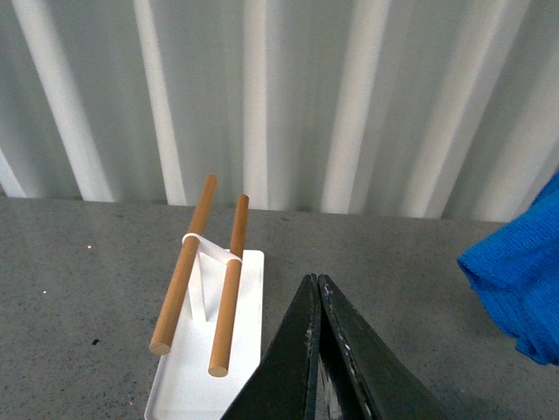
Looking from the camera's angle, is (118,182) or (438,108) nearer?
(438,108)

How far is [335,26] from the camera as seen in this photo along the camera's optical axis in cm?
48.1

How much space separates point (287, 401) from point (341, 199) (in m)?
0.580

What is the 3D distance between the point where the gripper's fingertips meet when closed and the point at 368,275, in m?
0.431

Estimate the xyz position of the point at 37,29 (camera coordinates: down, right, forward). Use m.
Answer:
(-0.242, -0.316, 0.451)

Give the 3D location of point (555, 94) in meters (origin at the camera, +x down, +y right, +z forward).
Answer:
(-0.178, 0.408, 0.510)

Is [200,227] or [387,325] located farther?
[387,325]

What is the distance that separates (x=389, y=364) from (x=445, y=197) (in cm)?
63.7

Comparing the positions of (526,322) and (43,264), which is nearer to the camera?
(526,322)

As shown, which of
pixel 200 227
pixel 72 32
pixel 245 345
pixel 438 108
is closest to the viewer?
pixel 200 227

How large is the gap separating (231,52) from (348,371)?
0.531 meters

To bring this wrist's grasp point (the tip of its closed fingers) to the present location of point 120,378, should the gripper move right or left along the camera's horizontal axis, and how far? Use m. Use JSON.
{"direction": "left", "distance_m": 0.173}

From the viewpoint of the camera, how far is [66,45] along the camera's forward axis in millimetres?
472

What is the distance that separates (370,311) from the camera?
0.452 meters

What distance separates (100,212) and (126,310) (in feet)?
0.806

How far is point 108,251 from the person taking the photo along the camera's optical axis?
20.54 inches

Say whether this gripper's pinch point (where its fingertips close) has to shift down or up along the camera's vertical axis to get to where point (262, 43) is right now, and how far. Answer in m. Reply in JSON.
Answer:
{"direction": "up", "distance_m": 0.251}

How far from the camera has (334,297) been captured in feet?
0.281

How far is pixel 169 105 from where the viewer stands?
510 mm

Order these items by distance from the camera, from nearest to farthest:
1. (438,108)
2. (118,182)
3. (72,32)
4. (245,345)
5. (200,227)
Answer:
(200,227)
(245,345)
(72,32)
(438,108)
(118,182)

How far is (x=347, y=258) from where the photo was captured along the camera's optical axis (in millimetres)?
539

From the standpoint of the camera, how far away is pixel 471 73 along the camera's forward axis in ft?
1.628

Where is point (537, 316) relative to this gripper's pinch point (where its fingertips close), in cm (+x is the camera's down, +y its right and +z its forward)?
(4.1, 15.0, 11.1)

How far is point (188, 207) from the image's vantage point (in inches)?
24.93

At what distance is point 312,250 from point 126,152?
0.367m

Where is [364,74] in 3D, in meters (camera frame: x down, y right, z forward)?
(-0.200, 0.122, 0.495)

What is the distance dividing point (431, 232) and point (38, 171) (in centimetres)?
70.9
